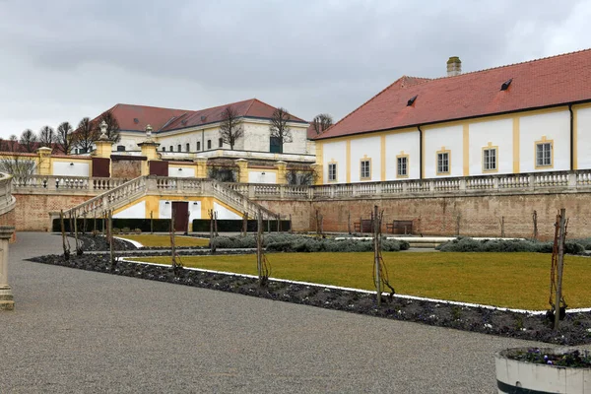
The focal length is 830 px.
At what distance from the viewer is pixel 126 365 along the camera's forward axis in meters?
8.98

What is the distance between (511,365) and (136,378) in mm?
4339

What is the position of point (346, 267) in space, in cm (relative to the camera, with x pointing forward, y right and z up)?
(2188, 134, -186)

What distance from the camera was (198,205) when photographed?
5019 cm

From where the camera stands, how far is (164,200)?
4891 cm

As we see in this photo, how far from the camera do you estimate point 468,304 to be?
544 inches

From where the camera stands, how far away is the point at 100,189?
1925 inches

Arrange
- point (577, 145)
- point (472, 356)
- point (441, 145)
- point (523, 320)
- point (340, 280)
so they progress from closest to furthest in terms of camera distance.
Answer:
point (472, 356) → point (523, 320) → point (340, 280) → point (577, 145) → point (441, 145)

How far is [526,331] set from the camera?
1135 cm

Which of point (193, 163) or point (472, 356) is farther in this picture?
point (193, 163)

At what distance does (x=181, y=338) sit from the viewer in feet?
35.8

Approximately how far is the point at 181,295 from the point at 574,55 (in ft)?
126

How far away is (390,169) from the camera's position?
183ft

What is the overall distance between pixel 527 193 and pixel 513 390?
3603 centimetres

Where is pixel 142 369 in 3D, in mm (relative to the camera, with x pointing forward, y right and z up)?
(8773, -1624, -1832)

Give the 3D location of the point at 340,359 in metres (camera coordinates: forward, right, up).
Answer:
(9.51, 0.51, -1.86)

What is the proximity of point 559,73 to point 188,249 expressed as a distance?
1075 inches

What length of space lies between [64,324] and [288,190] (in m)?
42.5

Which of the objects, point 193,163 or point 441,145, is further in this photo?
point 193,163

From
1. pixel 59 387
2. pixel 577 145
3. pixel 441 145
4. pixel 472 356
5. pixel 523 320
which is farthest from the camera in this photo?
pixel 441 145

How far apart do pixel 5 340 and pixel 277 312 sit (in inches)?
176

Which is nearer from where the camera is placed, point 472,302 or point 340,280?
point 472,302

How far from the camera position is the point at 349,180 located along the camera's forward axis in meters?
59.2
